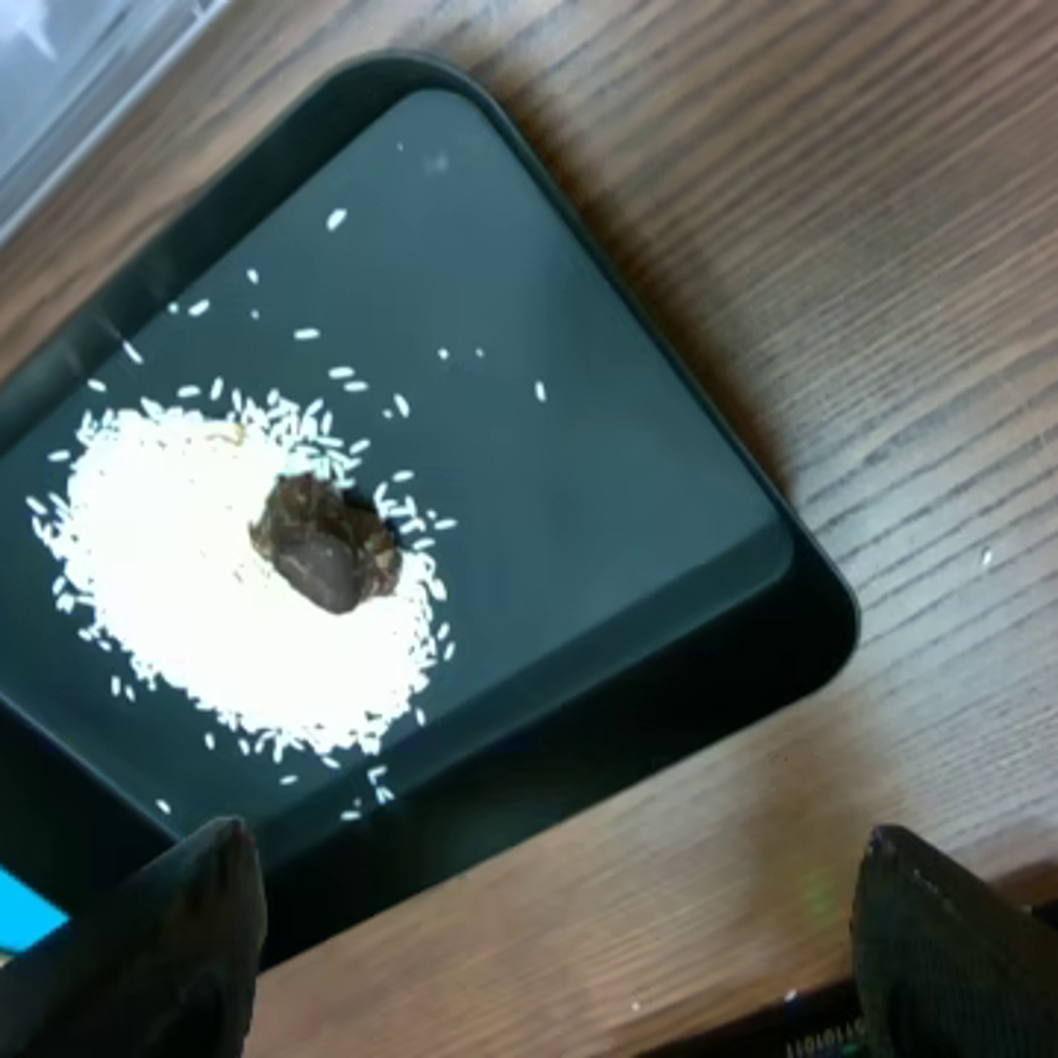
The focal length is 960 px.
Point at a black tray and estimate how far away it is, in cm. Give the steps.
Position in the image: (592, 474)
Opposite edges: (70, 336), (533, 832)
Apparent size = √((533 − 70)² + (832 − 336)²) = 679 px
Real size ≈ 19.6 cm
Distance from the camera = focal length × real size / apparent size = 960 × 19.6 / 679 = 27.7 cm
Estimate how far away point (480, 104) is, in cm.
22.2
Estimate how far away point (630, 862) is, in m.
0.34
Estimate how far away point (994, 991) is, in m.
0.07
